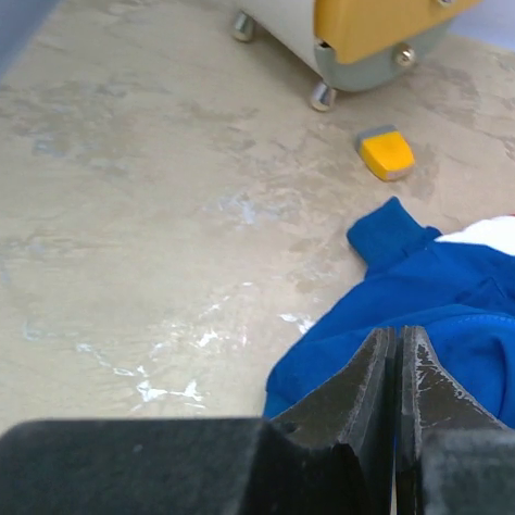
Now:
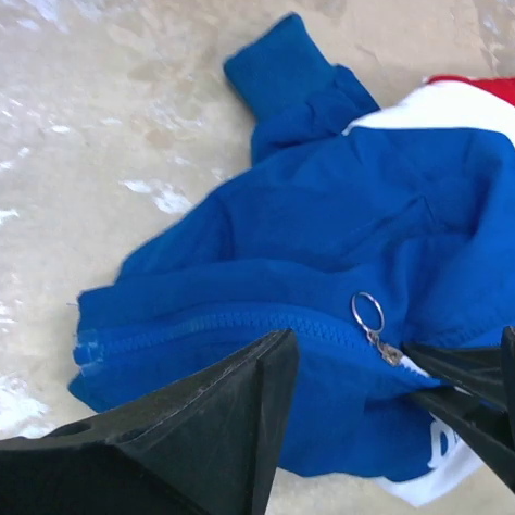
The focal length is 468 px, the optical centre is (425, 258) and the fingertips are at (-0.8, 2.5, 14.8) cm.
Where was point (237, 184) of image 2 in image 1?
[351, 292]
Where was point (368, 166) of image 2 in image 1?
[446, 262]
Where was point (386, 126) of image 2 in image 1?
[455, 241]
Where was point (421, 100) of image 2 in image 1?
[480, 227]
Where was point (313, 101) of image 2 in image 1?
[407, 248]
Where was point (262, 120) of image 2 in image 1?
[371, 263]
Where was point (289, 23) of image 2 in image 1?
[390, 202]
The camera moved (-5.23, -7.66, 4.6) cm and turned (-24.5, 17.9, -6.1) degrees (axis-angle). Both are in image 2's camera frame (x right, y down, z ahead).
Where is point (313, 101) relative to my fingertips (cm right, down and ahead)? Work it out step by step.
Match in image 1: (407, 248)
Lens distortion: small
With the camera's turn undone = (407, 248) rotated by (24.5, -17.9, 6.1) degrees = (254, 11)
Shift in y = 11 - 101 = -90 px
Pixels from centre = 11 - 258 = -247 px
Depth = (focal length * move down - pixels from centre * move ahead) / shift = (468 * (-7.66) - (-247) * 4.6) / (-90) = (-3584.88 - (-1136.2)) / (-90) = -2448.68 / (-90) = 27.2 cm
Right of the camera = (x - centre x) * depth / focal length = (313 - 425) * 27.2 / 468 = -6.5 cm
Down from the camera = (y - centre y) * depth / focal length = (101 - 258) * 27.2 / 468 = -9.1 cm
Offset = (right, down, depth) - fingertips = (-6.5, -9.1, 27.2) - (-0.8, 2.5, 14.8) = (-5.7, -11.6, 12.4) cm
Between the fingers? no
